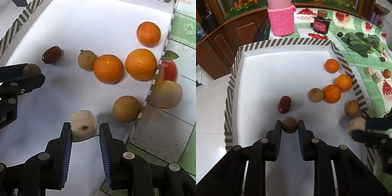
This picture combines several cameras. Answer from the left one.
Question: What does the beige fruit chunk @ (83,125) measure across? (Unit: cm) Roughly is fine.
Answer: 2 centimetres

